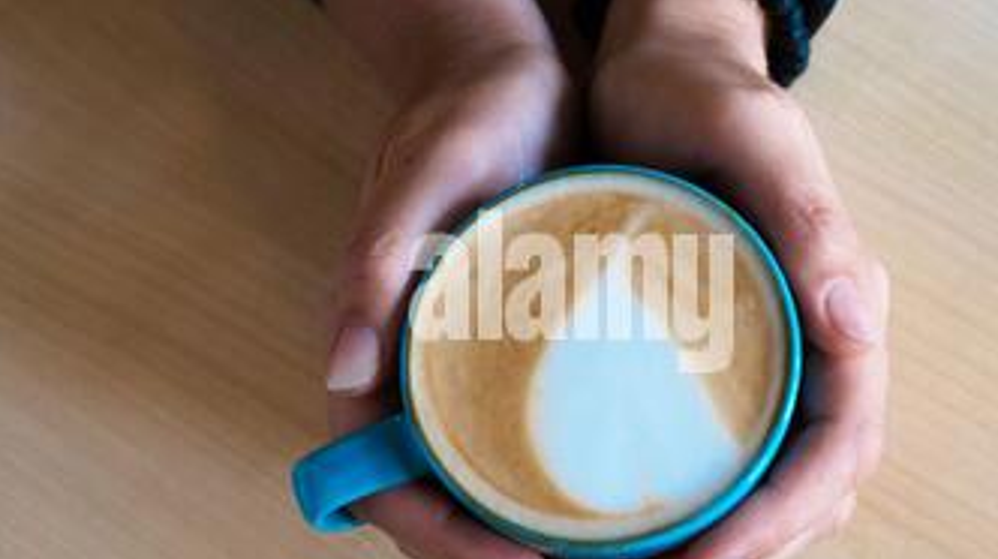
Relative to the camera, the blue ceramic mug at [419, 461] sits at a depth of 48.6 cm.
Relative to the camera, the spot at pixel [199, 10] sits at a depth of 59.6 cm.
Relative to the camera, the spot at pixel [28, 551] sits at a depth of 57.5 cm.
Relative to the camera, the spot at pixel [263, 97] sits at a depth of 59.0 cm.
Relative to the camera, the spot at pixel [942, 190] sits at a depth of 58.0 cm.
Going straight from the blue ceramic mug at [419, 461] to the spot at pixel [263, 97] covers 15.5 cm.
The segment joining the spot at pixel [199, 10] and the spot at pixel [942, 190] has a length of 22.7 cm.
